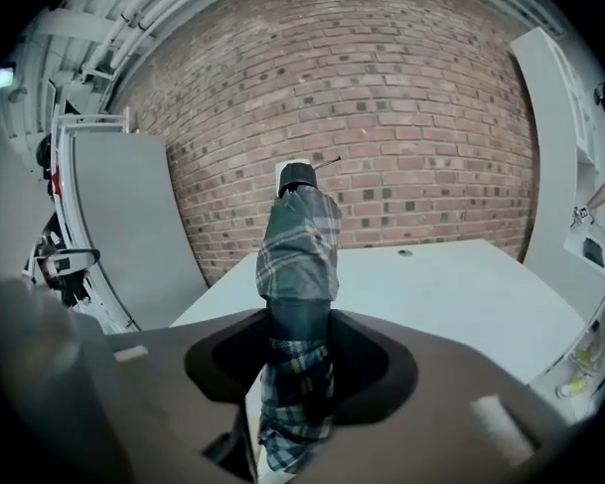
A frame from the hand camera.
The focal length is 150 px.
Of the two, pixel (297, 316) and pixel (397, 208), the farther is pixel (397, 208).
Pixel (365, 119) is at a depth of 438 millimetres.
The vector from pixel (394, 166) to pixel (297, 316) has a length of 625 millimetres.
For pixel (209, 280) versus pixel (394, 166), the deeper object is pixel (209, 280).
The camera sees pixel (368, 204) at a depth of 563 millimetres.
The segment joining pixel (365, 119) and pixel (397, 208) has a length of 366 millimetres.
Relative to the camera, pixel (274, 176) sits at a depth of 591 millimetres.
